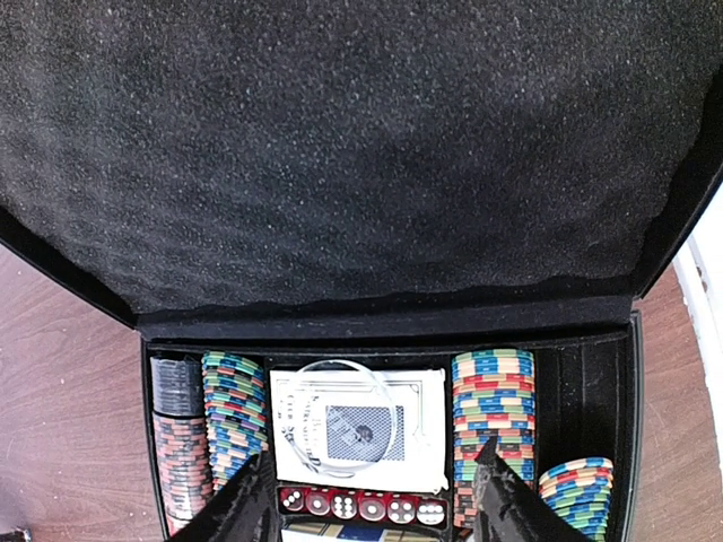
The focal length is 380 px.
which is nearer, the spot at (661, 503) or the spot at (149, 112)
Answer in a sentence.
Between the spot at (661, 503) and the spot at (149, 112), the one more in the foreground is the spot at (149, 112).

The spot at (601, 505) — depth? Answer in a sentence.
The distance from the camera to the spot at (601, 505) comes out to 5.5 in.

How far back from the lens is the spot at (674, 202)? Answer in a sentence.
Looking through the camera, the spot at (674, 202) is about 4.1 in away.

Is it more than 4 in from the camera to the spot at (566, 312)? (yes/no)
Yes

